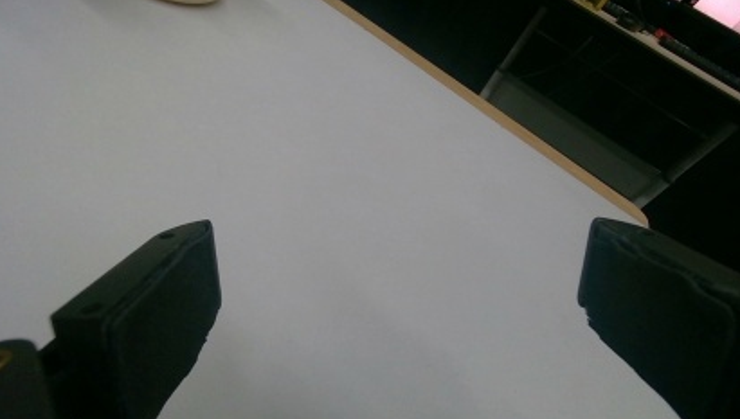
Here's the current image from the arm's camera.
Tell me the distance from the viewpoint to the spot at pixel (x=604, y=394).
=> 222 mm.
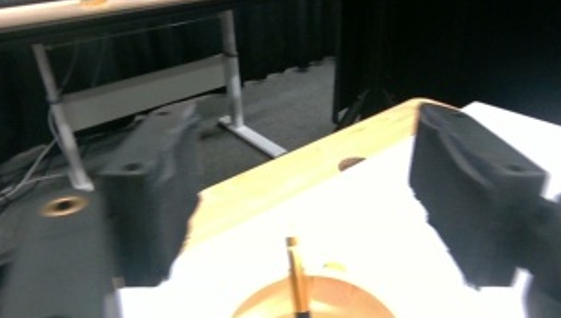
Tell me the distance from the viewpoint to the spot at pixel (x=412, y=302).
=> 299 mm.
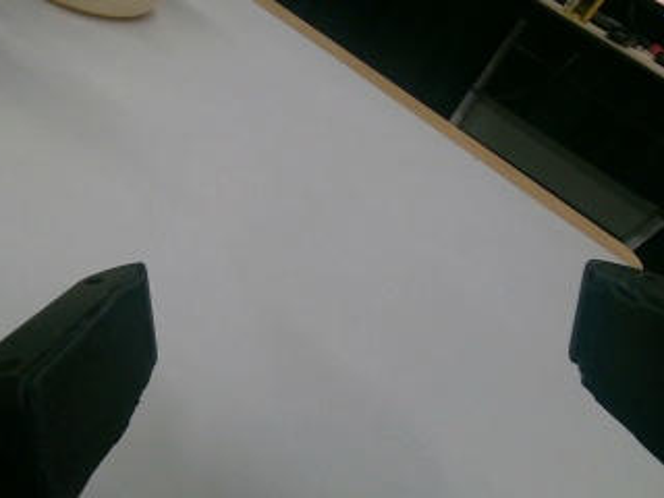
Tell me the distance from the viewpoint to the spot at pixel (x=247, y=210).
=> 248 mm.
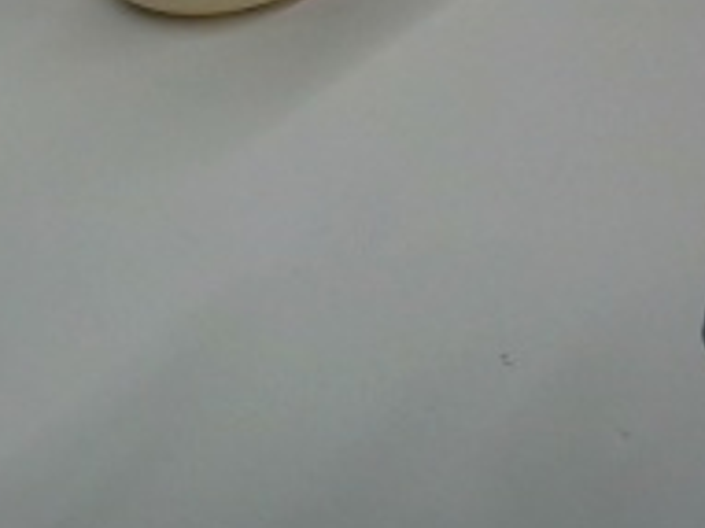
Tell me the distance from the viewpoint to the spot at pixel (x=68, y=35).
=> 275 mm.
